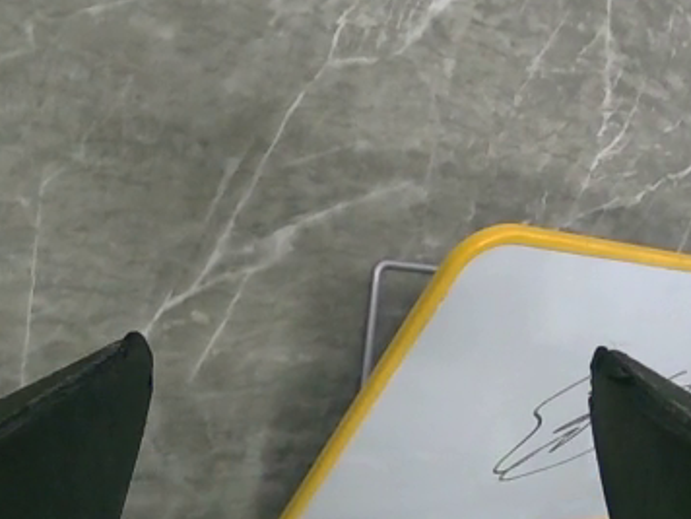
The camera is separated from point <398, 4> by 411 mm.
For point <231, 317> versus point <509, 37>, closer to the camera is point <231, 317>.
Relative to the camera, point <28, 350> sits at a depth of 328 mm.
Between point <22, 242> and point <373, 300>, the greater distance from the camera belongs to point <373, 300>.
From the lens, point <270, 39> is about 376 mm away.
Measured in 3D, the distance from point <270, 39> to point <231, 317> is 137 mm.
